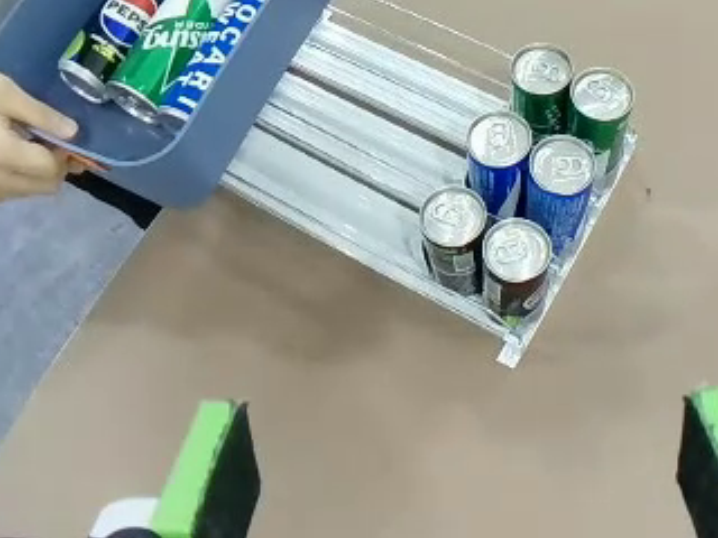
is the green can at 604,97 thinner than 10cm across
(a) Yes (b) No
a
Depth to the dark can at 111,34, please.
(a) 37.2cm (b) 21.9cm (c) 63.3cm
c
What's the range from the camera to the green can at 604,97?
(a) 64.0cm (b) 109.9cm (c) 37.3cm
a
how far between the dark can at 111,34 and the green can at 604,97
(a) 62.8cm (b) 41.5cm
b
